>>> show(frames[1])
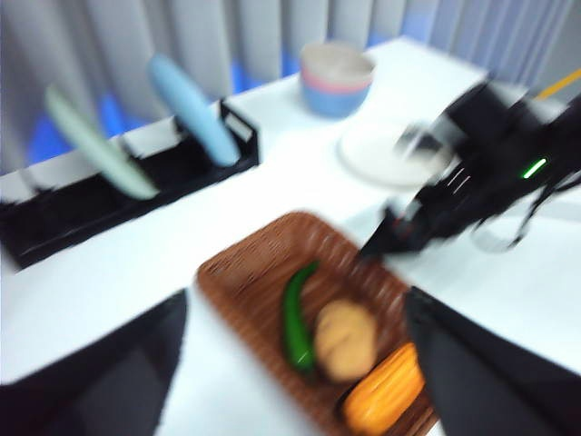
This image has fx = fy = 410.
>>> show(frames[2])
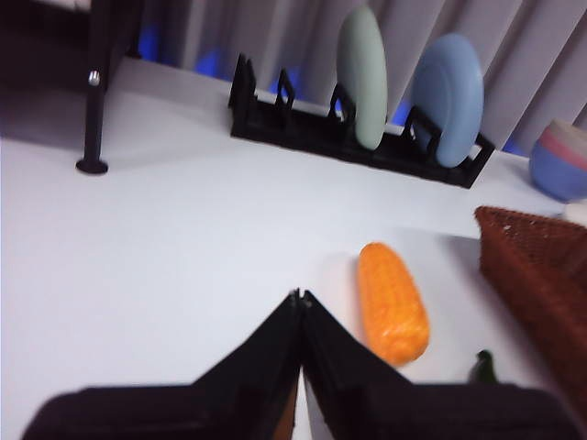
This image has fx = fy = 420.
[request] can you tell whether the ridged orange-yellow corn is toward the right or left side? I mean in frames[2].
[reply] Right.
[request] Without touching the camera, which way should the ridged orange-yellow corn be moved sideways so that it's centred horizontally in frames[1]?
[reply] Left.
